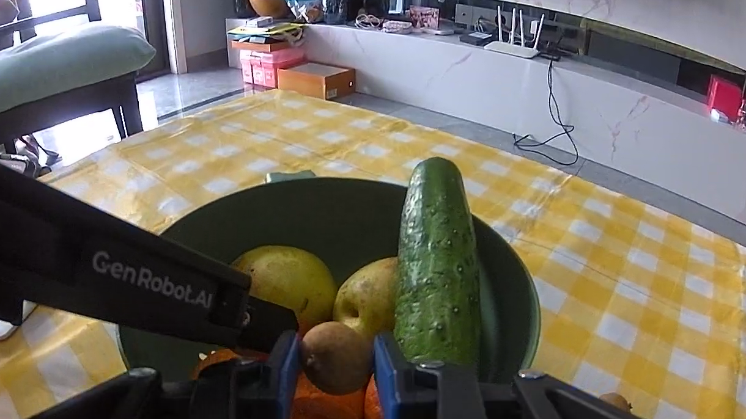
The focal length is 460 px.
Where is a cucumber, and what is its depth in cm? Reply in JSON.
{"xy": [438, 276], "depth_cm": 19.6}
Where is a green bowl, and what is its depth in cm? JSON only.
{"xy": [346, 221], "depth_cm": 29.6}
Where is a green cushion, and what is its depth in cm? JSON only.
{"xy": [92, 52], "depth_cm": 74.8}
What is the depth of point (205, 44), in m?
2.632
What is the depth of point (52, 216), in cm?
6.6
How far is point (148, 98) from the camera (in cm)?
223.1
